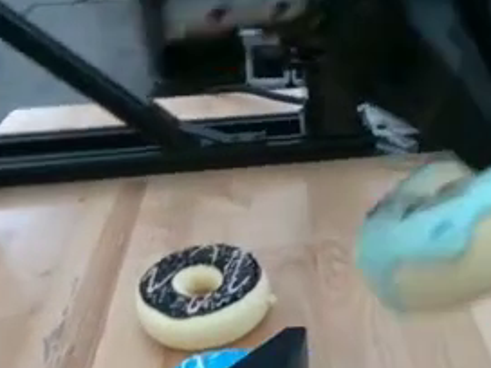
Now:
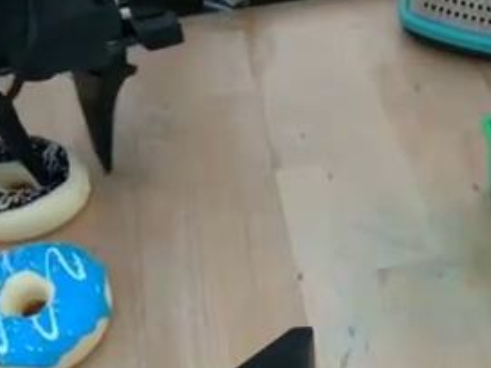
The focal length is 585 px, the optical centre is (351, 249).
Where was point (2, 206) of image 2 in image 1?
[191, 310]
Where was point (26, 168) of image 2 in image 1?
[217, 273]
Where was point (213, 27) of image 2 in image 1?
[382, 169]
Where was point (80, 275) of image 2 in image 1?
out of view
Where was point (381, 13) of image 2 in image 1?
out of view
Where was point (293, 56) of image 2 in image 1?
hidden
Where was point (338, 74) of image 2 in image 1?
out of view
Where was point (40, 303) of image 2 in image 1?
out of view
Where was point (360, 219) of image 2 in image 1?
out of view
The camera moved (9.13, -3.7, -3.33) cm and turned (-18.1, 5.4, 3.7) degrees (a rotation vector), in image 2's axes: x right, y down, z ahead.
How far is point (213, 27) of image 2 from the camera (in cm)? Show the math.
In image 1: (382, 169)
Lens distortion: small
Without the rotation = (382, 169) rotated by (18.1, -5.4, -3.7) degrees = (315, -35)
Shift in x = 315 − 213 = 102 px
Pixels from centre = 315 − 351 = -36 px
Depth = (focal length × move right − pixels from centre × move ahead) ÷ shift = (585 × 9.13 − (-36) × (-3.33)) ÷ 102 = (5341.05 − 119.88) ÷ 102 = 5221.17 ÷ 102 = 51.2 cm
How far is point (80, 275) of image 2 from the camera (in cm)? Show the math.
In image 1: out of view, so can't triangulate
Depth by eye ≈ 32.7 cm
